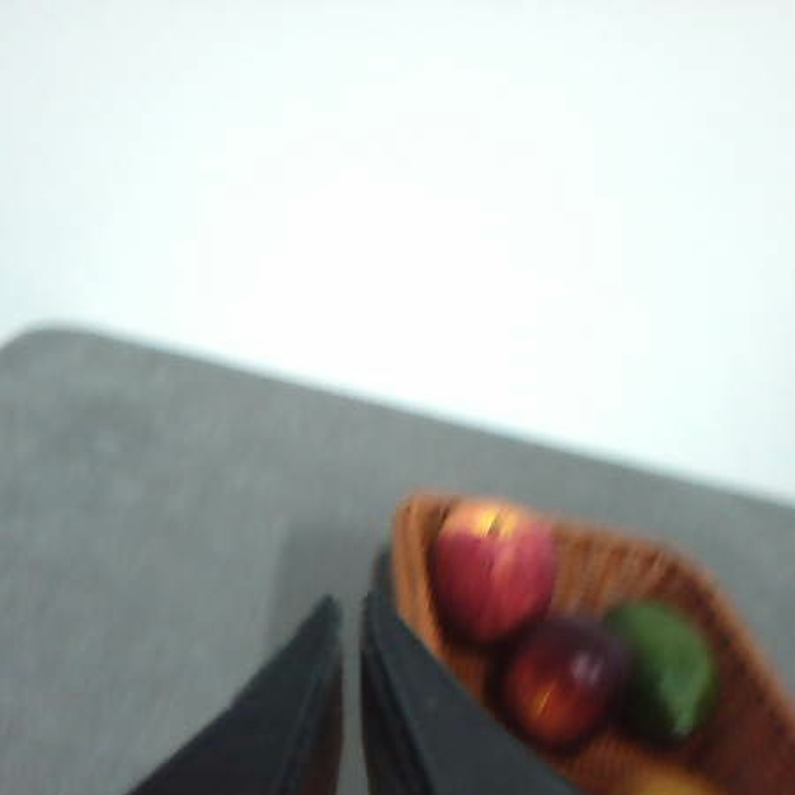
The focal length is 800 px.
> Filling the blank in 'the red apple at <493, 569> is to the ___ of the green fruit at <670, 698>', which word makes it false, right or left?
right
> If someone said the green fruit at <670, 698> is to the right of the red apple in this photo, would they be right?
yes
